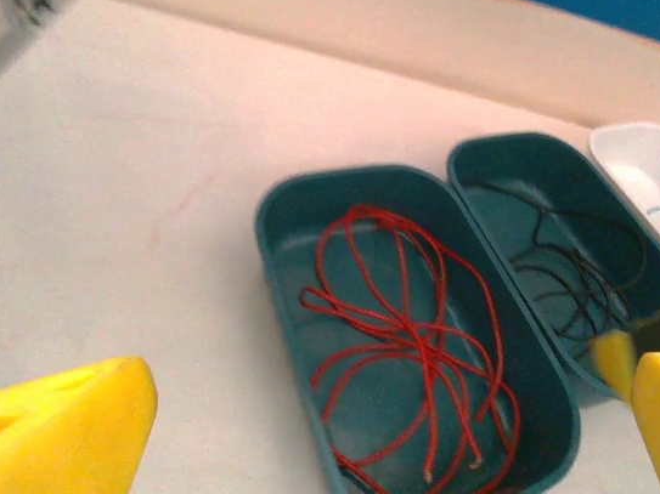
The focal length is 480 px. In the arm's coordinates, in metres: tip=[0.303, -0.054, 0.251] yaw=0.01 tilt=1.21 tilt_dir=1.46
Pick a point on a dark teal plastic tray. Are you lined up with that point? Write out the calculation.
Dark teal plastic tray: pixel (379, 403)
Where the gripper would land if lowered vertically: below the picture
Gap right in the picture ≈ 0.063 m
Gap up in the picture ≈ 0.080 m
Picture right, in the arm's axes = (cos(yaw), sin(yaw)) = (cos(0.01), sin(0.01)) = (1.000, 0.010)
Picture up, in the arm's axes = (-sin(yaw), cos(yaw)) = (-0.010, 1.000)
Move = gap right · picture right + gap up · picture up = 0.063 · (1.000, 0.010) + 0.080 · (-0.010, 1.000) = (0.062, 0.081) m
Target = tip + move = (0.303, -0.054) + (0.062, 0.081) = (0.365, 0.027) m
Length of the move = √(0.062² + 0.081²) = 0.102 m
Lined up (within 0.02 m)? 0.102 ≥ 0.02, so no
